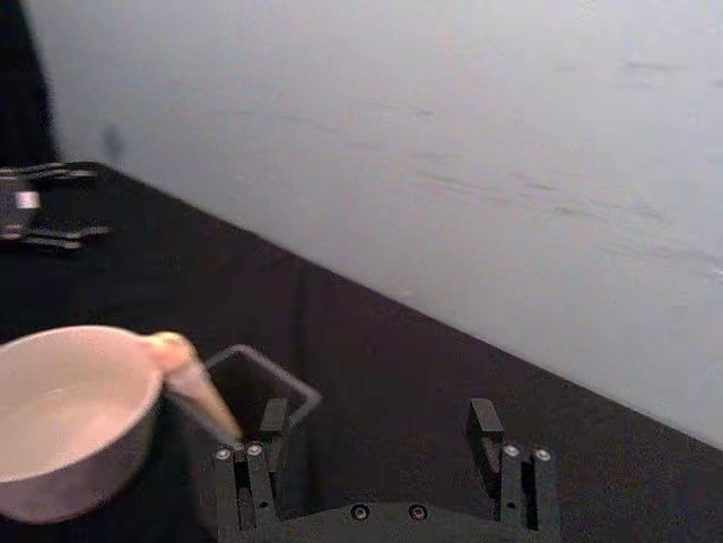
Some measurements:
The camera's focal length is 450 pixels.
**Question:** Give me the range from the camera to the holder near (262, 379).
**Answer:** 25.8 cm.

**Question:** From where this photo was taken, how far away is the spot at (145, 161)?
**Answer:** 76.3 cm.

**Question:** What is the distance between the holder near (262, 379) and the cup near (68, 420), measured point to point?
**Answer:** 19.0 cm.

**Question:** For this image, determine the depth of the spoon near (186, 375).
**Answer:** 21.6 cm.

**Question:** Can you estimate how far the spot at (218, 279) is from the spoon near (186, 375)?
**Answer:** 33.5 cm.

